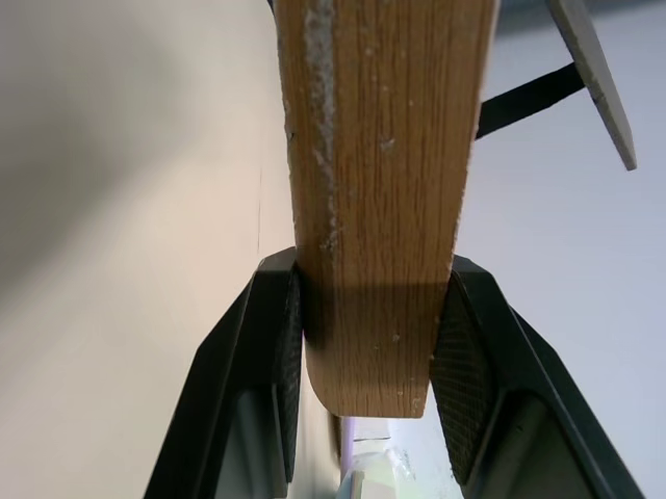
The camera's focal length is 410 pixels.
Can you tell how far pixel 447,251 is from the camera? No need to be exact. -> From the viewpoint of this photo, pixel 447,251 is 7 centimeters away.
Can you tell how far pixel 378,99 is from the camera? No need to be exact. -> From the viewpoint of this photo, pixel 378,99 is 6 centimeters away.
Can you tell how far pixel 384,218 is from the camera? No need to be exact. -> From the viewpoint of this photo, pixel 384,218 is 7 centimeters away.
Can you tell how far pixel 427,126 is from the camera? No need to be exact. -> From the viewpoint of this photo, pixel 427,126 is 6 centimeters away.
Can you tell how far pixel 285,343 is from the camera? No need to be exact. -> From the viewpoint of this photo, pixel 285,343 is 6 centimeters away.
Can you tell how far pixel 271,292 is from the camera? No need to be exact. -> From the viewpoint of this photo, pixel 271,292 is 7 centimeters away.
